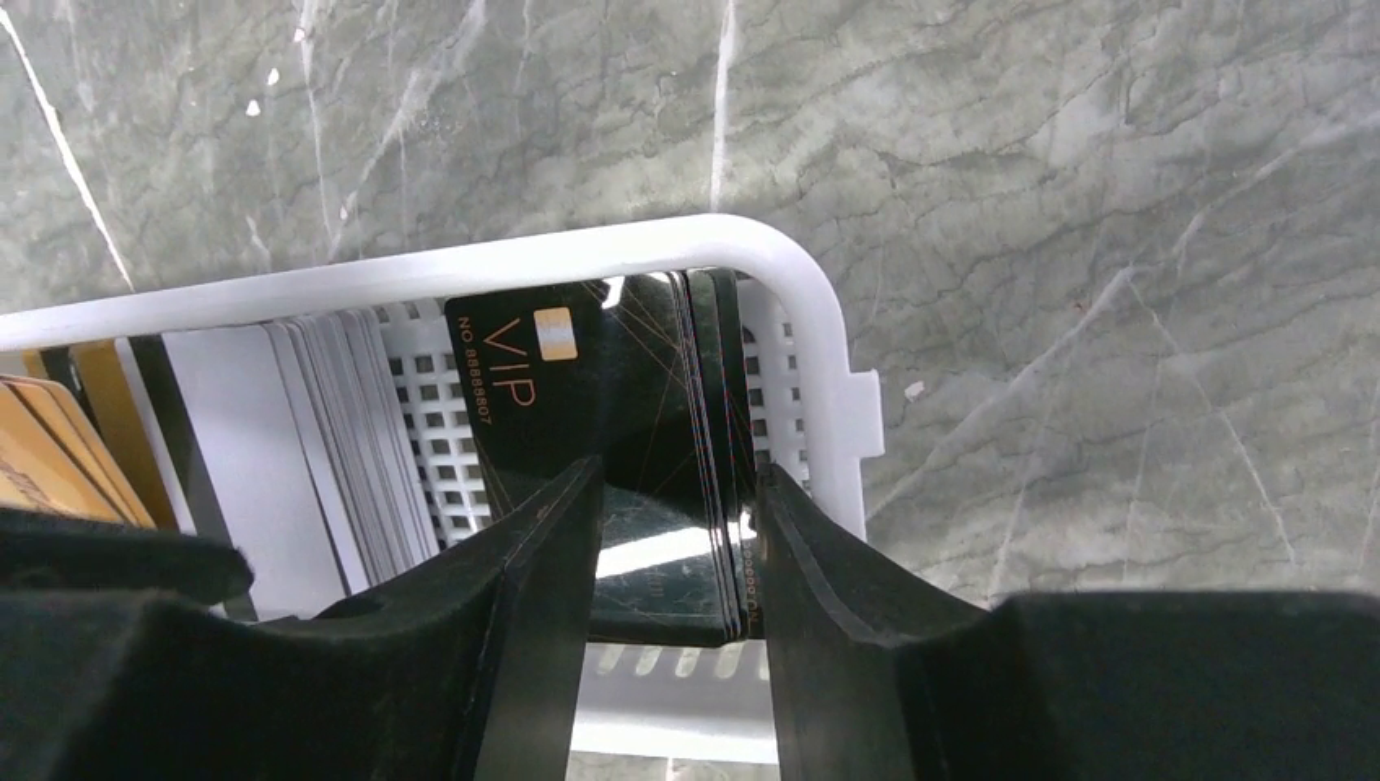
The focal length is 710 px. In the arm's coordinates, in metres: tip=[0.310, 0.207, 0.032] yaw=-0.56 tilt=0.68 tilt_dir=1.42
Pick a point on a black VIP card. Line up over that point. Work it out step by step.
Black VIP card: pixel (576, 358)
Where the gripper would land: (677, 473)
Gap right in the picture ≈ -0.021 m
Gap up in the picture ≈ 0.024 m
Picture right, in the arm's axes = (cos(yaw), sin(yaw)) = (cos(-0.56), sin(-0.56)) = (0.847, -0.531)
Picture up, in the arm's axes = (-sin(yaw), cos(yaw)) = (0.531, 0.847)
Move = gap right × picture right + gap up × picture up = -0.021 × (0.847, -0.531) + 0.024 × (0.531, 0.847) = (-0.005, 0.031) m
New position = tip + move = (0.310, 0.207) + (-0.005, 0.031) = (0.305, 0.238) m
Distance to move = √((-0.005)² + 0.031²) = 0.031 m
Lined up before the move (within 0.02 m)? 0.031 ≥ 0.02, so no
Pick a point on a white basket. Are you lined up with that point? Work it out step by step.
White basket: pixel (672, 700)
Where the gripper would land: (677, 473)
Gap right in the picture ≈ 0.002 m
Gap up in the picture ≈ -0.047 m
Picture right, in the arm's axes = (cos(yaw), sin(yaw)) = (cos(-0.56), sin(-0.56)) = (0.847, -0.531)
Picture up, in the arm's axes = (-sin(yaw), cos(yaw)) = (0.531, 0.847)
Move = gap right × picture right + gap up × picture up = 0.002 × (0.847, -0.531) + (-0.047) × (0.531, 0.847) = (-0.023, -0.041) m
New position = tip + move = (0.310, 0.207) + (-0.023, -0.041) = (0.287, 0.166) m
Distance to move = √((-0.023)² + (-0.041)²) = 0.047 m
Lined up (within 0.02 m)? 0.047 ≥ 0.02, so no
